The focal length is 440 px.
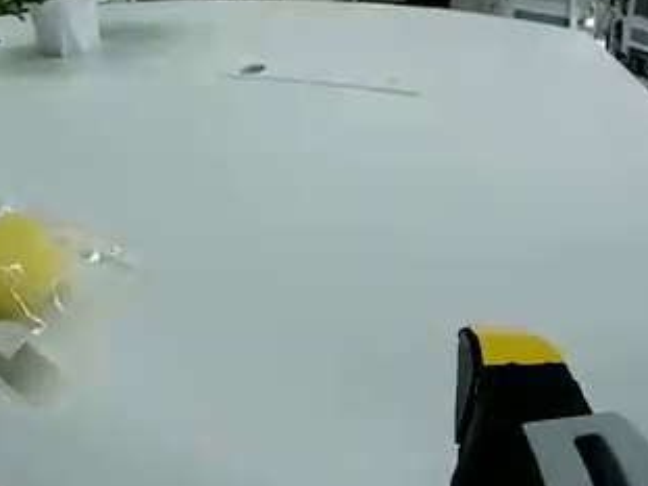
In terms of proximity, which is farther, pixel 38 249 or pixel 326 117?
pixel 326 117

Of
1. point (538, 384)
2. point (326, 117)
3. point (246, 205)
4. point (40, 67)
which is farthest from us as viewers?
point (40, 67)

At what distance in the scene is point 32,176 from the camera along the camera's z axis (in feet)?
1.226

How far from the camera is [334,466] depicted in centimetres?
20.0

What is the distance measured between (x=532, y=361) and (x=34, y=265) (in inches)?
10.55

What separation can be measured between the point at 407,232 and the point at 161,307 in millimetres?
187

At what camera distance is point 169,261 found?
0.991 feet

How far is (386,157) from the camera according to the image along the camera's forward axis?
42.2 centimetres

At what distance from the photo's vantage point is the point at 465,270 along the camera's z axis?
30.6 cm

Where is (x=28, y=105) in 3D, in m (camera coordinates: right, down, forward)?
(-0.433, -0.193, 0.517)

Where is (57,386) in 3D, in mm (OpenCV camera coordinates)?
(-144, 92, 211)

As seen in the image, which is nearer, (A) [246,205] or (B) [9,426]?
(B) [9,426]

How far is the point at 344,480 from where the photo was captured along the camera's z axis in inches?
7.63

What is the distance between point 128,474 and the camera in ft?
0.597

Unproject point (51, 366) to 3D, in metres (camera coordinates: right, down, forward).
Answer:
(-0.155, 0.083, 0.221)

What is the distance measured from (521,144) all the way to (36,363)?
1.587 feet

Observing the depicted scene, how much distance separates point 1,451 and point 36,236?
14.8 centimetres

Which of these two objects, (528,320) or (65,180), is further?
(65,180)

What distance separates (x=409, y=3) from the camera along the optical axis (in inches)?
97.59

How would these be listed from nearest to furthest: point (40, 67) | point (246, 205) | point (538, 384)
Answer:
point (538, 384), point (246, 205), point (40, 67)

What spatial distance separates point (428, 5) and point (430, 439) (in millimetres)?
2775

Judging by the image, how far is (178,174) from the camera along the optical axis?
15.30 inches

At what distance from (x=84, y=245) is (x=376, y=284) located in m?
0.220
